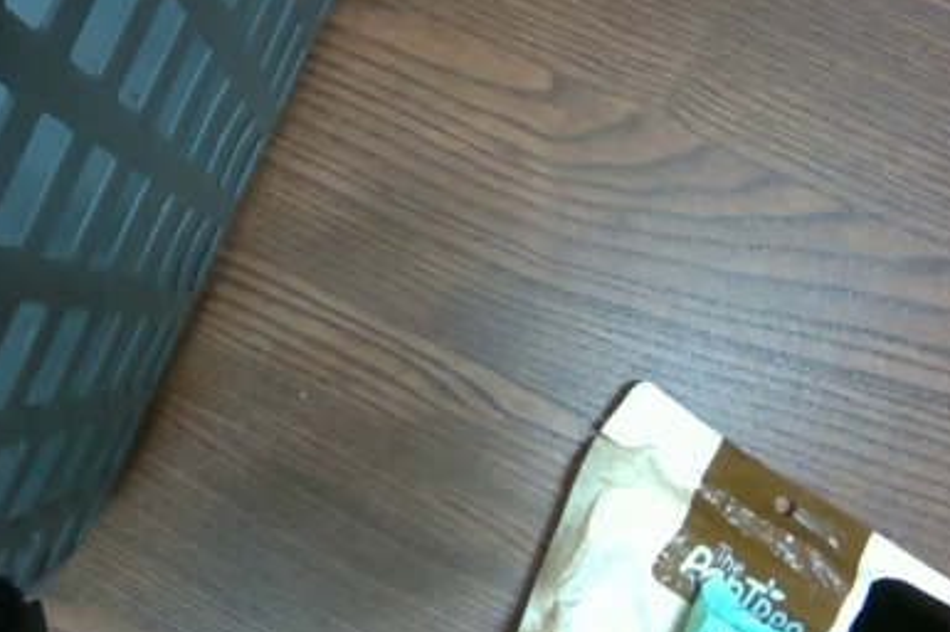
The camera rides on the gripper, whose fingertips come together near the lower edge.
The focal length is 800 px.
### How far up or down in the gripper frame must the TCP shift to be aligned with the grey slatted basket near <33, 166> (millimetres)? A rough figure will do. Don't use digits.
up: thirty-four millimetres

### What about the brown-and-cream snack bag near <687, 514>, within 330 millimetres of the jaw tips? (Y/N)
Y

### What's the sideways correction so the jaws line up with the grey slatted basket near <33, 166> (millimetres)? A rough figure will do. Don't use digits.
left: seventy-five millimetres

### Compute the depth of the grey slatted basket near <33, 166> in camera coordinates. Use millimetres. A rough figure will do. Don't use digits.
one hundred fifty-seven millimetres

